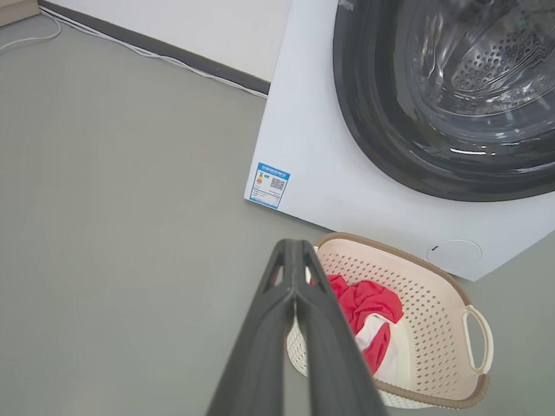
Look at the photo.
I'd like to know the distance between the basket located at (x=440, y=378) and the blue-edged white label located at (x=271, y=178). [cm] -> Around 46.4 cm
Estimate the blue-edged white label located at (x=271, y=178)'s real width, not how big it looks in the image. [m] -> Around 0.067 m
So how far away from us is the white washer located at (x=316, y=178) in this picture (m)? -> Around 0.570 m
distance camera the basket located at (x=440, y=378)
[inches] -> Around 18.3 in
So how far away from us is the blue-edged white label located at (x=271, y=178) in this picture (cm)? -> Around 59.5 cm
